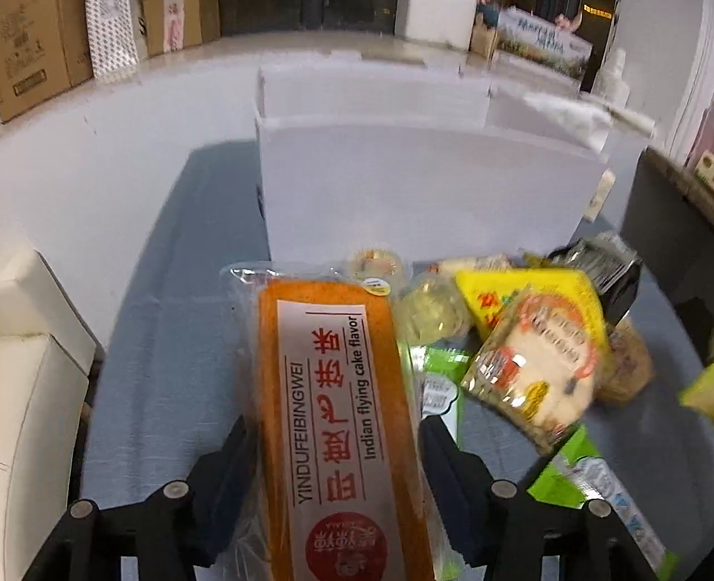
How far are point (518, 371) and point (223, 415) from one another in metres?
0.169

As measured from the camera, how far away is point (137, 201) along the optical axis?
462 mm

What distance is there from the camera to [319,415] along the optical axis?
0.350 ft

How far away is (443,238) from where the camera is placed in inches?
10.20

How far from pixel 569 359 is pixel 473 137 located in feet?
0.488

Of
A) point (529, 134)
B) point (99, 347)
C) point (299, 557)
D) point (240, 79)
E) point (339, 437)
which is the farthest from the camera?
point (99, 347)

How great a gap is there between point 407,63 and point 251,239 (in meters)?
0.331

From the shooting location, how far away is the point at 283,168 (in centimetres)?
18.9

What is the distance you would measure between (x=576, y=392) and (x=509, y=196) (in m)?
0.149

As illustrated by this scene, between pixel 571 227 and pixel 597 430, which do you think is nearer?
pixel 597 430

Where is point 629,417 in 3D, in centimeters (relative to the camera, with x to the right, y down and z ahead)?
(21.5, 8.9, 19.2)

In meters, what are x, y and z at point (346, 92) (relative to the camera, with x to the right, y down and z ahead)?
(-0.009, -0.223, 0.340)

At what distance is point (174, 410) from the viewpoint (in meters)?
0.173

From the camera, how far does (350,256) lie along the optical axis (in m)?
0.254

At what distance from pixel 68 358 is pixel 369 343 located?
2.529 ft

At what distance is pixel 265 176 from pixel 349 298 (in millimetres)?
98

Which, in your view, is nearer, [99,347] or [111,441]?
[111,441]

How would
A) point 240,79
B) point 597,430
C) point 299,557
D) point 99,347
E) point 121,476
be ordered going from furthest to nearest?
point 99,347, point 240,79, point 597,430, point 121,476, point 299,557

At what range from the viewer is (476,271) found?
0.763 ft

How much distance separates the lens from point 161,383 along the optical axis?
0.603 ft

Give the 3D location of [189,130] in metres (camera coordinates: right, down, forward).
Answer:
(-0.230, -0.233, 0.407)

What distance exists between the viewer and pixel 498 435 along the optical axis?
18.1 centimetres

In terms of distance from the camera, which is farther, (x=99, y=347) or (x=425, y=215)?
(x=99, y=347)
